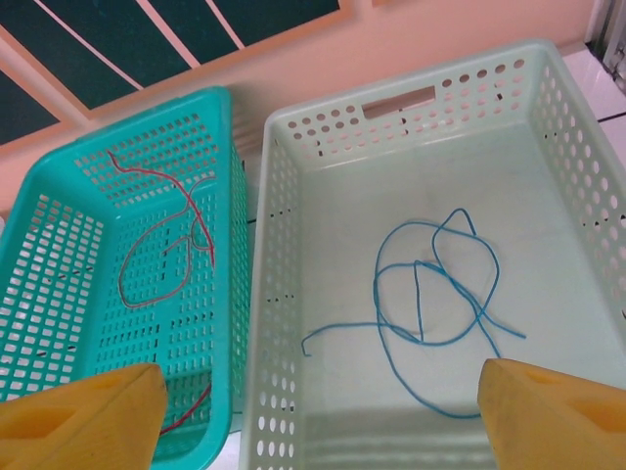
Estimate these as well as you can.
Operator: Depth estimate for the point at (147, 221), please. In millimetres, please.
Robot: 486 mm.
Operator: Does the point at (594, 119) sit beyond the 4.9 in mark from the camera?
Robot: Yep.
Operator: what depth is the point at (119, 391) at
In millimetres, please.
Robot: 76 mm.
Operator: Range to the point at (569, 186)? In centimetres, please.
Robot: 30.9 cm.
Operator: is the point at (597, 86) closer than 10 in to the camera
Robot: Nope.
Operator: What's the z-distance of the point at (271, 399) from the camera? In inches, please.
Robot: 10.7 in.
